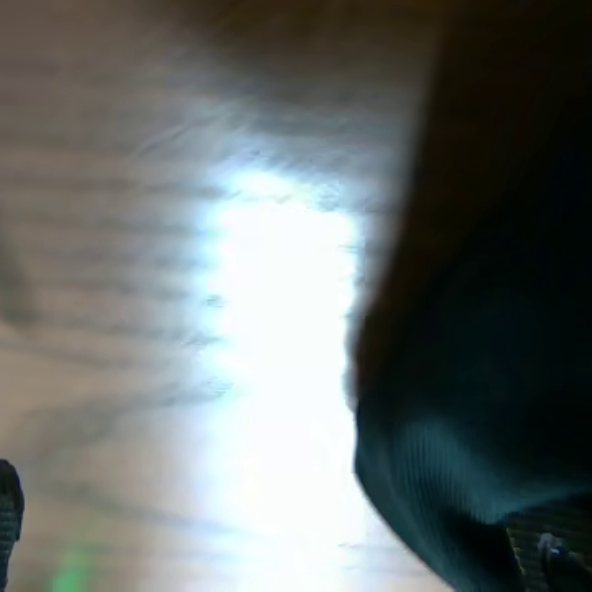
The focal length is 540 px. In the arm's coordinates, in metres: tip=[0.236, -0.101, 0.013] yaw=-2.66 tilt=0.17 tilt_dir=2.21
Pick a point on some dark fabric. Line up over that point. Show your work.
Dark fabric: at (582, 377)
Spot straight below the gripper: (255, 380)
Offset right in the image ≈ 0.063 m
Offset up in the image ≈ 0.011 m
Image right, in the arm's axes = (cos(yaw), sin(yaw)) = (cos(-2.66), sin(-2.66)) = (-0.886, -0.463)
Image up, in the arm's axes = (-sin(yaw), cos(yaw)) = (0.463, -0.886)
Move = offset right × image right + offset up × image up = 0.063 × (-0.886, -0.463) + 0.011 × (0.463, -0.886) = (-0.051, -0.039) m
Target = tip + move = (0.236, -0.101) + (-0.051, -0.039) = (0.185, -0.140) m
Distance to move = √((-0.051)² + (-0.039)²) = 0.064 m
Lined up already (within 0.02 m)? 0.064 ≥ 0.02, so no
